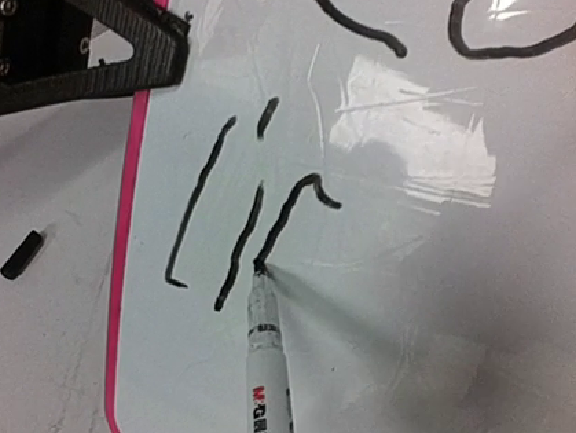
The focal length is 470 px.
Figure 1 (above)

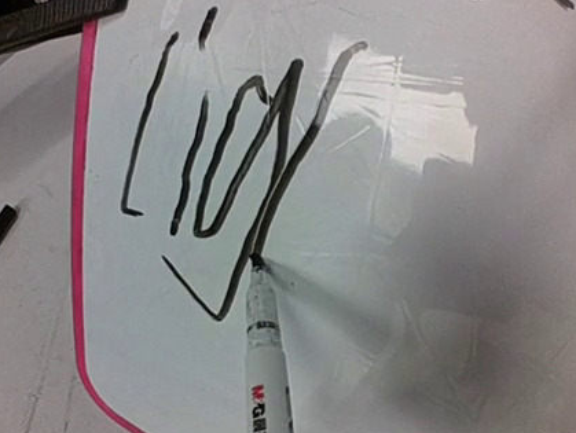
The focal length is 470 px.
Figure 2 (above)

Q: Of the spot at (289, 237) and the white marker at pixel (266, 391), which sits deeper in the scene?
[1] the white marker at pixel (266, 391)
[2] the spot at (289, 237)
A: [2]
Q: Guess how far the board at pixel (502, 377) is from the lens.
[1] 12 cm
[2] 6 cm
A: [1]
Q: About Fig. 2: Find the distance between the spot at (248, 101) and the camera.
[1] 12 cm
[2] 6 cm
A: [1]
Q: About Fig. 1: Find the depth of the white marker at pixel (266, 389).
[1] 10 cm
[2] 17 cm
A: [1]
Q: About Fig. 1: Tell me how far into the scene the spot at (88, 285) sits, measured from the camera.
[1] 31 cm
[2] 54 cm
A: [1]
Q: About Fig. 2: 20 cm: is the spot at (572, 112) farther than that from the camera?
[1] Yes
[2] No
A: [2]
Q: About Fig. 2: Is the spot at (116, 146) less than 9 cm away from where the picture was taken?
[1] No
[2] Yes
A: [1]
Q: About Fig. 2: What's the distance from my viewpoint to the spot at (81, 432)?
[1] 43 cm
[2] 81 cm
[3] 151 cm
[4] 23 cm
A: [4]
